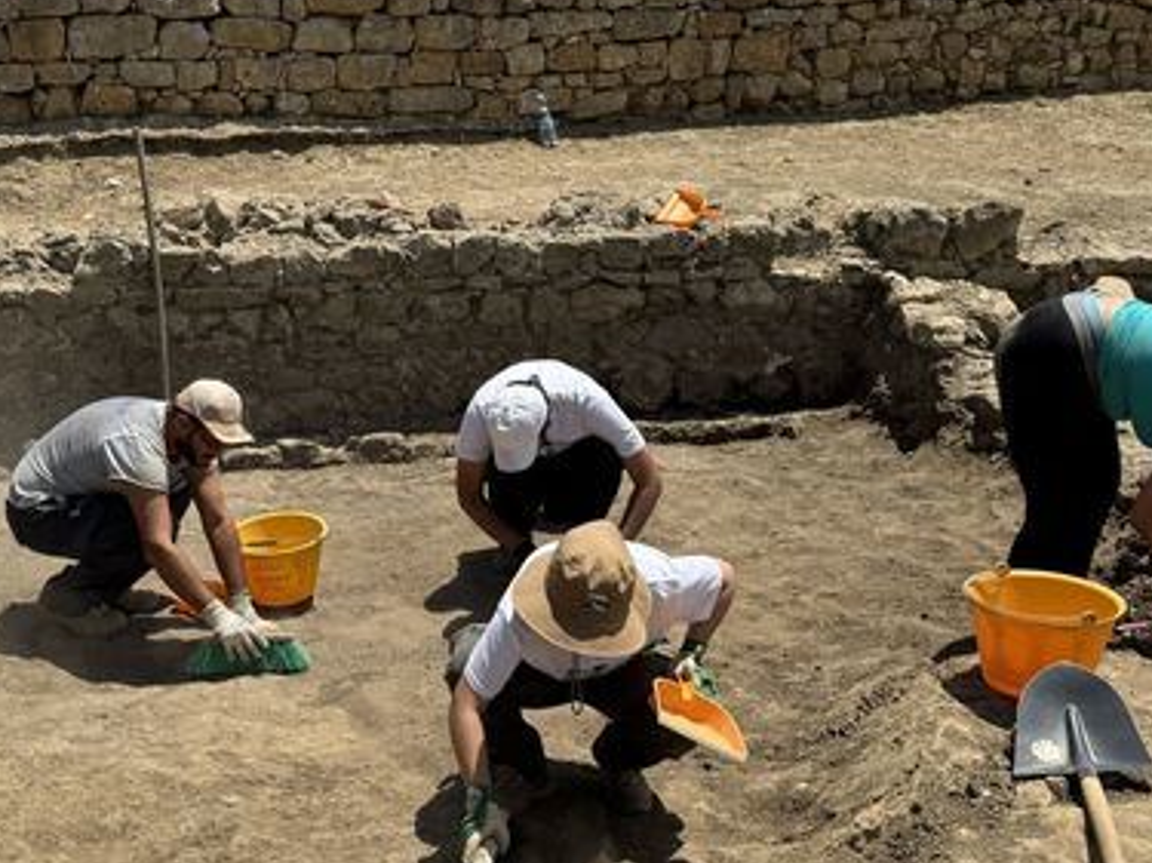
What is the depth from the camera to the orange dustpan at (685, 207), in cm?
911.7
